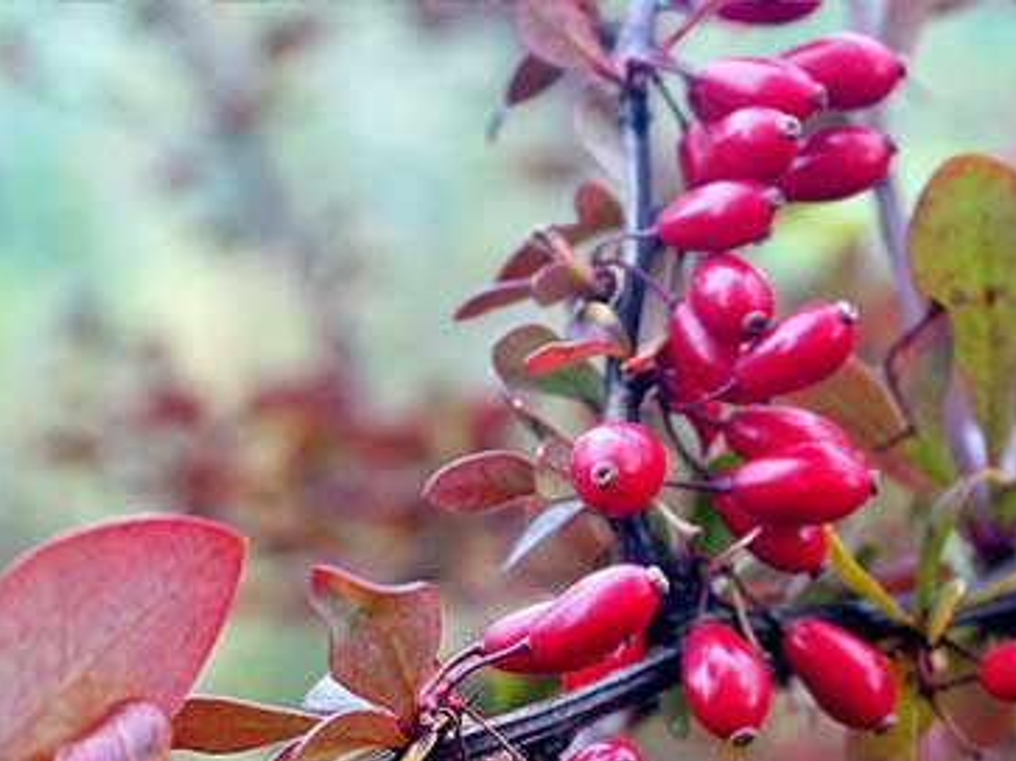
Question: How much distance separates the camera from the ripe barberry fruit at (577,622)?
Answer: 12.0 cm.

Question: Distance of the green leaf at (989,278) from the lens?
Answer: 15.2 cm.

